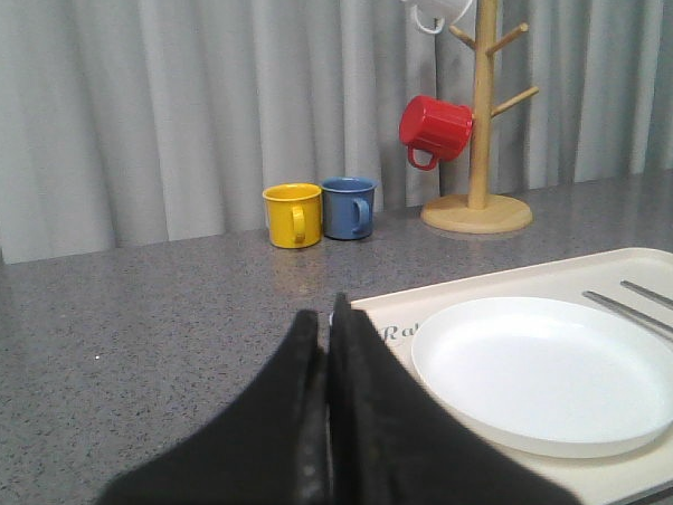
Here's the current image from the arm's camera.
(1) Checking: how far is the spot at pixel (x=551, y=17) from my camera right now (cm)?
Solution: Somewhere near 81.2 centimeters.
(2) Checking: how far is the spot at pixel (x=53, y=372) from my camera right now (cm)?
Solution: Somewhere near 46.1 centimeters.
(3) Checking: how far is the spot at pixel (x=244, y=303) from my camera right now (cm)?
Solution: Somewhere near 56.2 centimeters.
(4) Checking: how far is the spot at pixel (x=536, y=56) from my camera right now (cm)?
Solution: Somewhere near 82.1 centimeters.
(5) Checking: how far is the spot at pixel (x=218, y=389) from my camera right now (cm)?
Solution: Somewhere near 42.6 centimeters.
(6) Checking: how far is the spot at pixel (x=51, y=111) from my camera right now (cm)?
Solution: Somewhere near 65.7 centimeters.
